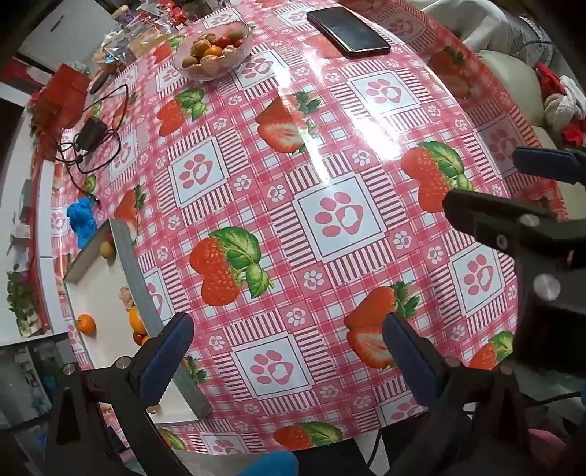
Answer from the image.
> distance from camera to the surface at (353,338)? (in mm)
Approx. 202 mm
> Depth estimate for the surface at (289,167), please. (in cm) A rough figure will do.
Approx. 22 cm
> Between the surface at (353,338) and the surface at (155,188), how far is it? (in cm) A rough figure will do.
Approx. 30 cm
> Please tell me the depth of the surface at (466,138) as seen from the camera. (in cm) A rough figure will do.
Approx. 19 cm
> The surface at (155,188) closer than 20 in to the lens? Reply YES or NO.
YES
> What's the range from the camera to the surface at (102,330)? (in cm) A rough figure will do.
Approx. 27 cm
